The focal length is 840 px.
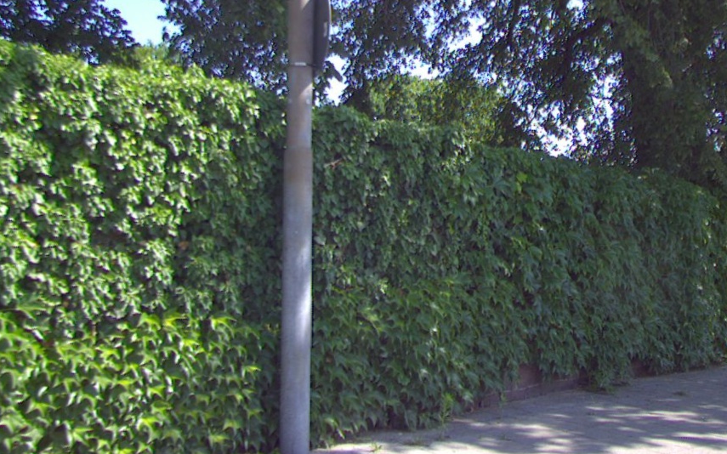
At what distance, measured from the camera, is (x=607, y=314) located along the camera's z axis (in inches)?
342

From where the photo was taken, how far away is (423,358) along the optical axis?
6772 millimetres

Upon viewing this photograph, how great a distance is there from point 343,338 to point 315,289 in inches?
15.6

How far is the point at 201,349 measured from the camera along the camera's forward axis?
18.1 ft

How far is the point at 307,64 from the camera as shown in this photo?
15.7m

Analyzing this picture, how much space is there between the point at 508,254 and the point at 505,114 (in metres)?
13.9

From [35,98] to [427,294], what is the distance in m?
3.45

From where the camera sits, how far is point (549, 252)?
8.12 m

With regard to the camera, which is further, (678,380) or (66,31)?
(678,380)

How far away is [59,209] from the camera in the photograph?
479 centimetres

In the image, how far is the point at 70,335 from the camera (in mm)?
4792

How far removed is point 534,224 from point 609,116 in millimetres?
3983

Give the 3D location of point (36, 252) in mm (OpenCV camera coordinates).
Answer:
(-1831, 135, 4748)

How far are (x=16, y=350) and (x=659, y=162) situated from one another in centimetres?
814

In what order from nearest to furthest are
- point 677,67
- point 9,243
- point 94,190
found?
point 9,243 < point 94,190 < point 677,67

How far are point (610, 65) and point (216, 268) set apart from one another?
226 inches

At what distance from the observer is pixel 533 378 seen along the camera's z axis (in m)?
8.16

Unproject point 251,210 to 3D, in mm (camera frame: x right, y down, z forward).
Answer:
(-746, -105, 5651)

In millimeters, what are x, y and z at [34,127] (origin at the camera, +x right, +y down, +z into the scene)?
(-1766, -516, 4571)

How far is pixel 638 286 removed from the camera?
30.0ft

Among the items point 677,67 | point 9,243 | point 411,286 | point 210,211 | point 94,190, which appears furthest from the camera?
point 677,67

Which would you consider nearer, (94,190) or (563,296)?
(94,190)
